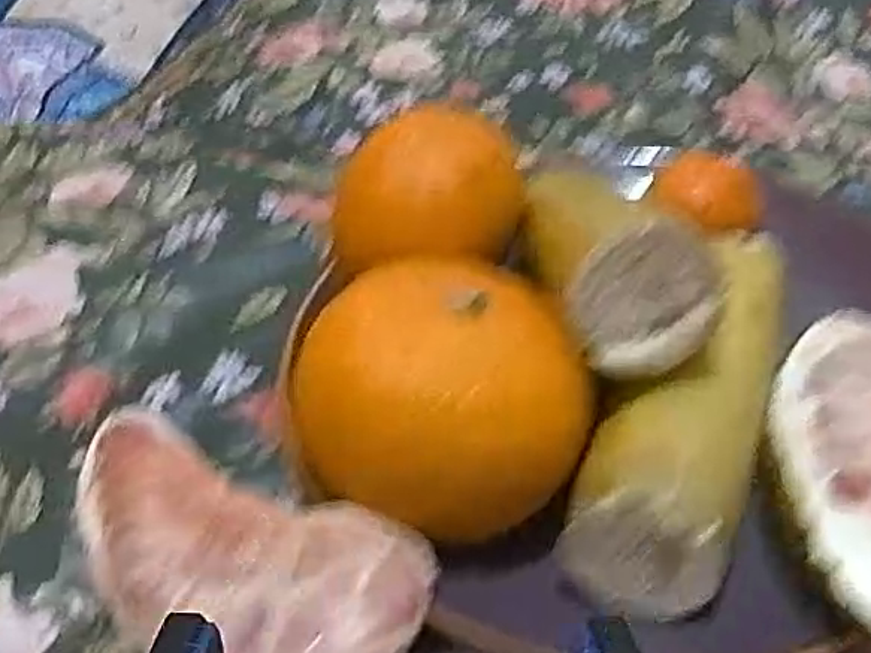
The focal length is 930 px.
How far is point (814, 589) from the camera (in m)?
0.18
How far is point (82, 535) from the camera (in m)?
0.23
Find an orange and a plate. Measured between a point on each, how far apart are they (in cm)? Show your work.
Orange: at (444, 402), depth ≈ 18.4 cm
Plate: at (510, 604), depth ≈ 19.7 cm
Difference in the image plane ≈ 4.6 cm
Depth difference = 19.7 − 18.4 = 1.3 cm
Straight-line distance = √(difference in the image plane² + depth difference²) = √(4.6² + 1.3²) = 4.8 cm
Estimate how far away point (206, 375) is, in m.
0.26
